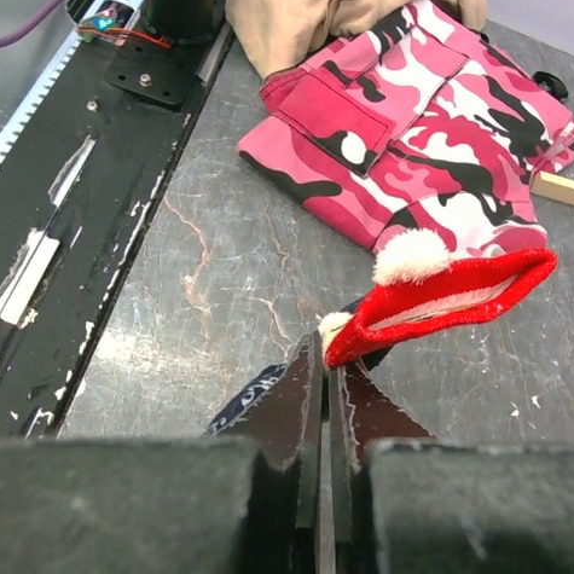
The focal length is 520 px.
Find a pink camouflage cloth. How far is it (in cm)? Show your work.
Position in the image: (412, 129)
Endpoints: (306, 61), (539, 224)
Span in pixels = √((539 - 306)² + (224 - 61)²) = 284 px
Physical span ≈ 26.9 cm
Distance = focal length · physical span / span in pixels = 520 · 26.9 / 284 = 49.3 cm
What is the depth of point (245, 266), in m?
0.42
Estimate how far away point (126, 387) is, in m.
0.36
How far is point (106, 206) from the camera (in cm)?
41.3
